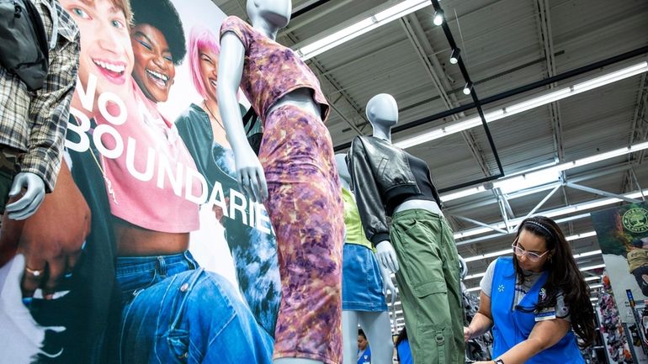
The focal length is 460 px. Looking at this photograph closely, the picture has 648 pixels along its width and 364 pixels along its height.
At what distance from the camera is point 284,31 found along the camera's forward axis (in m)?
6.46

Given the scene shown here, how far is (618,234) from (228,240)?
7.55 m

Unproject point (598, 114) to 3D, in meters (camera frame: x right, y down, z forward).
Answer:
(5.58, -1.37, 9.42)

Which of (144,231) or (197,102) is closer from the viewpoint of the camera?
(144,231)

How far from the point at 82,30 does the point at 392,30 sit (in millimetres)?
5275

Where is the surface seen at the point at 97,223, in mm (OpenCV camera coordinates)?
(-1016, 185, 2078)

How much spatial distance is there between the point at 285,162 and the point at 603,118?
33.8ft

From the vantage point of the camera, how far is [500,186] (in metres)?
10.2

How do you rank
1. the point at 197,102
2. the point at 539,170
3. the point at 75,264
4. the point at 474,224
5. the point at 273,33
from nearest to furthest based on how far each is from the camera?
1. the point at 273,33
2. the point at 75,264
3. the point at 197,102
4. the point at 539,170
5. the point at 474,224

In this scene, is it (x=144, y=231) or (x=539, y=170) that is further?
(x=539, y=170)

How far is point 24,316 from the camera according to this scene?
5.57 feet

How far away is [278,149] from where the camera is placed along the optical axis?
1.22 metres

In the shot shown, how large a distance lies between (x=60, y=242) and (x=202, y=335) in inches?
33.5

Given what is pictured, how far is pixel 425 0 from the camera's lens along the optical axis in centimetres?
515

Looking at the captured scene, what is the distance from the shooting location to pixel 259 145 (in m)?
1.42

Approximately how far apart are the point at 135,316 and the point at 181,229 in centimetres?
57

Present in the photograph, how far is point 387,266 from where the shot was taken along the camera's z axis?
1777 millimetres

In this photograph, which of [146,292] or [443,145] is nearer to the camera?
[146,292]

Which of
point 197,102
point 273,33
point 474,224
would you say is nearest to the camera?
point 273,33

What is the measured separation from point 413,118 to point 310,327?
27.2ft

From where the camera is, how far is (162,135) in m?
2.64

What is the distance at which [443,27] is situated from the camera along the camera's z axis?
239 inches

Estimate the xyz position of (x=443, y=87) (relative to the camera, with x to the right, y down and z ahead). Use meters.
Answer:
(2.14, -1.68, 8.27)
